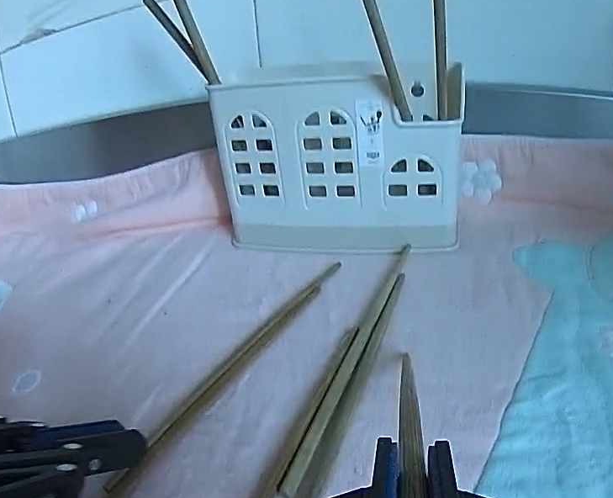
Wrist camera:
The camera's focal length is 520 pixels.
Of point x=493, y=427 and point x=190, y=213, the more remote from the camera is point x=190, y=213.
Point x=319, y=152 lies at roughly 15.1 inches from the camera.
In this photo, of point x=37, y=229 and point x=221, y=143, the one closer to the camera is point x=221, y=143.
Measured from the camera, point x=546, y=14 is 15.4 inches away.
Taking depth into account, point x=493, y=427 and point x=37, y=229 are 20.8 inches apart.
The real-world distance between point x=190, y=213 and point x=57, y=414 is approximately 9.5 inches.
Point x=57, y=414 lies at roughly 11.6 inches from the camera.
